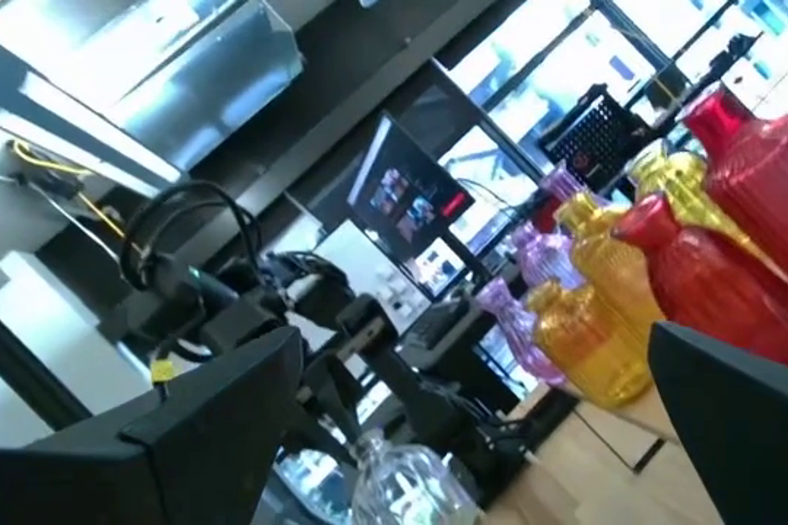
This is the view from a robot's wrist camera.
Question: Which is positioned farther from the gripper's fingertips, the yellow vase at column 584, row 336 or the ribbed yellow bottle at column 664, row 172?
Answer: the ribbed yellow bottle

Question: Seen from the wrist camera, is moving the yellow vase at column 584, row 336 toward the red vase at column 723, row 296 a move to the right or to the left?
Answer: right

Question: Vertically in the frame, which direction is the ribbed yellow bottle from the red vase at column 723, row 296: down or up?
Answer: up

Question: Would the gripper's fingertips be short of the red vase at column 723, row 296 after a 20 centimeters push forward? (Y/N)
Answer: N

